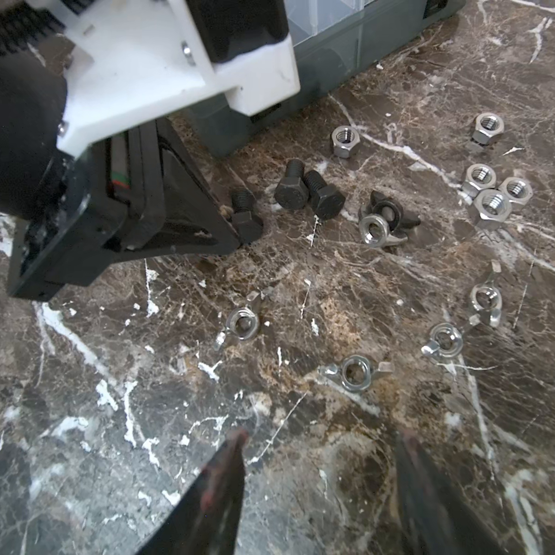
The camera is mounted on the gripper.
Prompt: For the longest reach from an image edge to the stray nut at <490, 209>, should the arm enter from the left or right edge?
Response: Left.

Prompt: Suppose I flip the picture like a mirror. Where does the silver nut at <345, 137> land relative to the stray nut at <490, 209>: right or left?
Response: Right.

